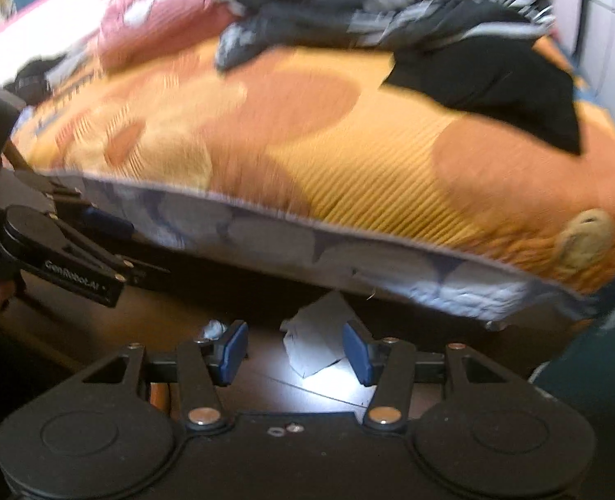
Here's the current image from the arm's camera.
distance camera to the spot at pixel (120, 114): 37.0 centimeters
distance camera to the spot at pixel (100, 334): 62.3 centimeters
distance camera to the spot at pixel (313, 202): 26.4 centimeters
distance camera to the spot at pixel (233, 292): 63.3 centimeters
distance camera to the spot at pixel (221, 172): 28.3 centimeters
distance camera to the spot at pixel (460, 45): 26.3 centimeters
